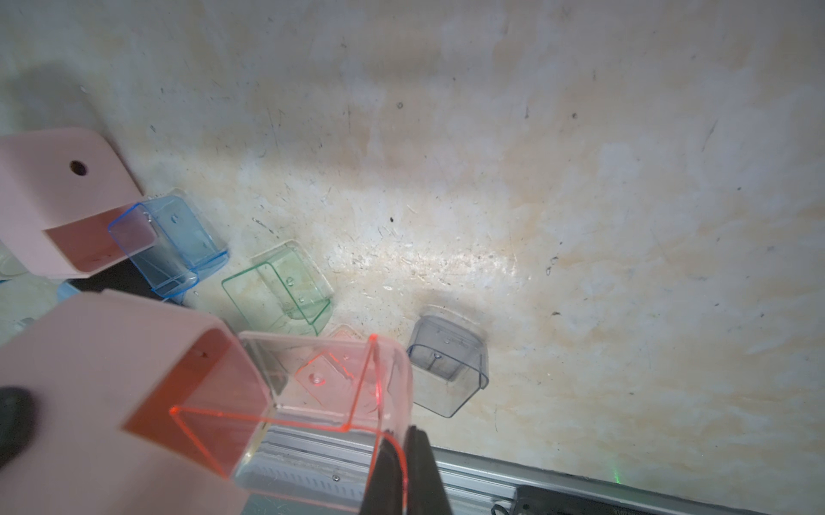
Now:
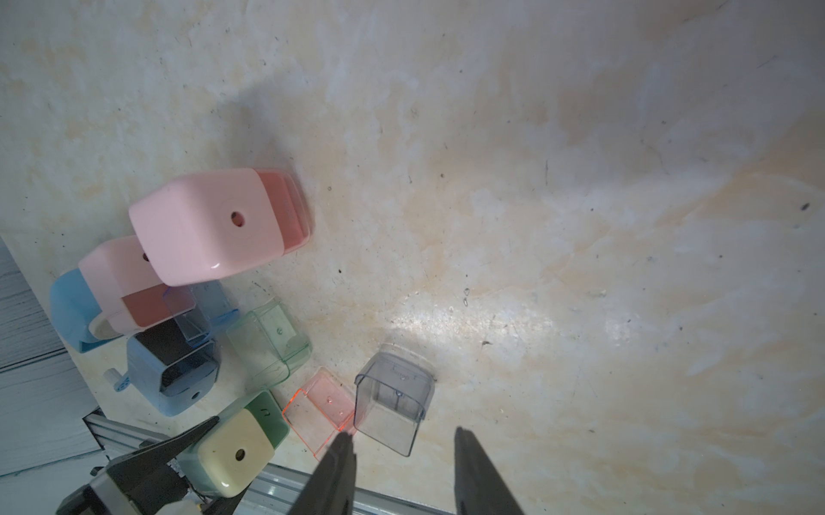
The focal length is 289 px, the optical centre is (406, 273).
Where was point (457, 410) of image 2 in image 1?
[500, 372]
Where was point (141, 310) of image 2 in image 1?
[78, 247]
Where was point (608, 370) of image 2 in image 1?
[673, 345]
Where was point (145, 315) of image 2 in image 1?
[84, 254]
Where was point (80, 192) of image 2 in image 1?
out of view
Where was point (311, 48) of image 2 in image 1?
out of view
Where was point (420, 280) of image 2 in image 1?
[500, 241]
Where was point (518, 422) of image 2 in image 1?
[561, 384]
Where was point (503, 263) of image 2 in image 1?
[609, 234]
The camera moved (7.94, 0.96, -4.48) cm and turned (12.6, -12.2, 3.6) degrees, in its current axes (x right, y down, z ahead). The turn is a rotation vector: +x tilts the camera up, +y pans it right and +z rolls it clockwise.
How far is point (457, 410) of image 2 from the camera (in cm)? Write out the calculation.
Match in image 1: (500, 372)
Lens distortion: small, but non-square pixels can throw off triangulation
Estimated depth ≈ 22.4 cm
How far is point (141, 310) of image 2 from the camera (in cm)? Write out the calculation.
Match in image 1: (78, 247)
Lens distortion: small
With the camera's turn undone = (78, 247) rotated by (-12.6, 12.2, -3.6) degrees = (191, 325)
Parallax in x = 191 - 141 = 50 px
Pixels from centre = 191 - 406 = -215 px
Depth = (focal length · move right - pixels from centre · move ahead) / parallax = (289 · 7.94 - (-215) · (-4.48)) / 50 = (2294.66 - 963.2) / 50 = 1331.46 / 50 = 26.6 cm
